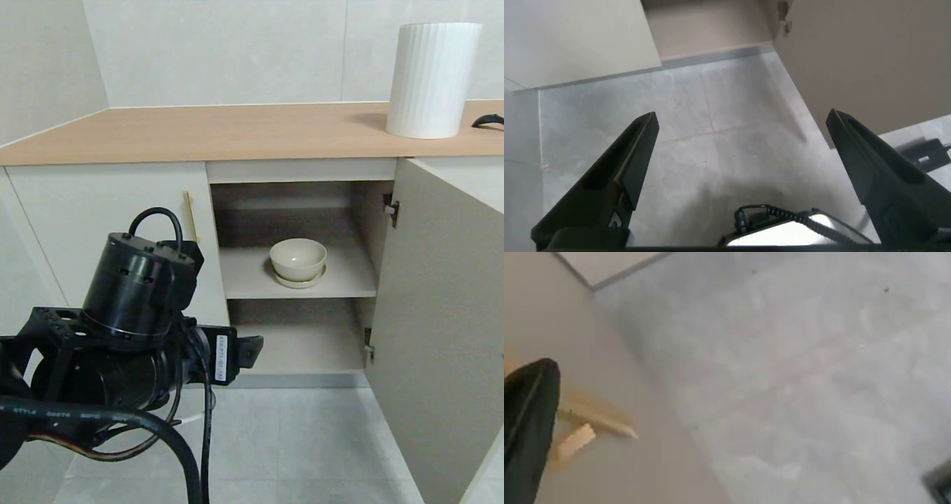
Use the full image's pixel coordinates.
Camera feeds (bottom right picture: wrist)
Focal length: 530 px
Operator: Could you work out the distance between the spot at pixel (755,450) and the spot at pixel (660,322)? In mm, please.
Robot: 255 mm.
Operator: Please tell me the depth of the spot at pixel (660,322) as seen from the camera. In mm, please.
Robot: 845 mm.
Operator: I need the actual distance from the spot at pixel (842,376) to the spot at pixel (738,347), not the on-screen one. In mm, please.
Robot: 166 mm.
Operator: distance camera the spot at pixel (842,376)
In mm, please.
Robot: 793 mm.
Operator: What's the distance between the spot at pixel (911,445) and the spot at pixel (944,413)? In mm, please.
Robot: 68 mm.
